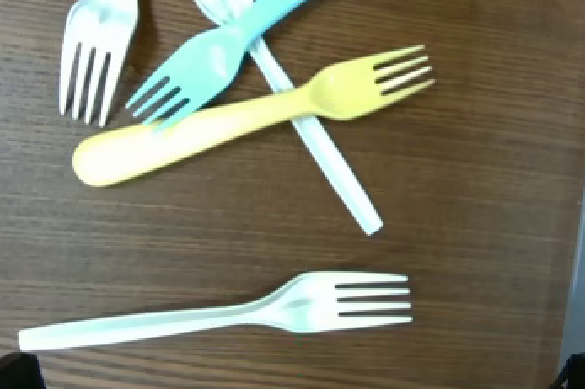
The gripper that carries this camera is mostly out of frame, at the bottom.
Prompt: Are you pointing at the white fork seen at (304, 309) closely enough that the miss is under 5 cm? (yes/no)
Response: No

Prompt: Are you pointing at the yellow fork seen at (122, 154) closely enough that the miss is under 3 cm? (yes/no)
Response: No

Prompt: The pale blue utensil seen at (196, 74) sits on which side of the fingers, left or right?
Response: Left

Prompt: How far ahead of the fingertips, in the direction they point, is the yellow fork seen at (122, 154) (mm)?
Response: Around 144 mm

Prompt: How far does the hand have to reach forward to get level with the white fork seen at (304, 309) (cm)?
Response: Around 12.2 cm

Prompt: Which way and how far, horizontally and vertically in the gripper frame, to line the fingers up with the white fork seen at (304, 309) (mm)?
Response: 1 mm left / 82 mm down

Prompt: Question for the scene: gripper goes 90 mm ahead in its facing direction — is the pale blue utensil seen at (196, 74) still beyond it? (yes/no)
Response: Yes

